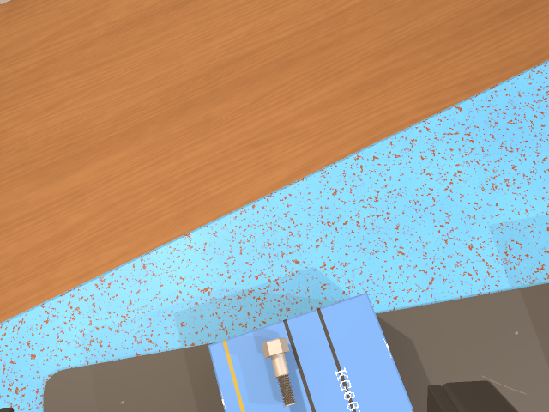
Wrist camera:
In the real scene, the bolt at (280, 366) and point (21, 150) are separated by 49.7 in, point to point.
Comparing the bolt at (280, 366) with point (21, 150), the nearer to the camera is the bolt at (280, 366).
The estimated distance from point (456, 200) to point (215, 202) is 36.1 in.
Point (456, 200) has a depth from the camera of 10.1 in.
